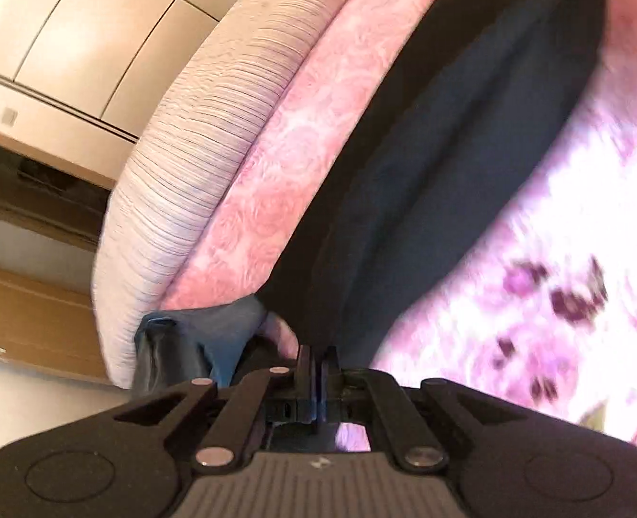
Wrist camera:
Can you measure pixel (x=428, y=404) to pixel (x=509, y=517) in m?
0.047
Between pixel (x=278, y=42) and pixel (x=285, y=269), what's closest to the camera?
pixel (x=285, y=269)
Give the depth of pixel (x=171, y=332) relative to the camera. Use m.
0.462
Measure how far pixel (x=278, y=42) and pixel (x=170, y=259) are from each other. Use m.
0.534
Guess how far pixel (x=170, y=259) is from the lens. Use m.
0.760
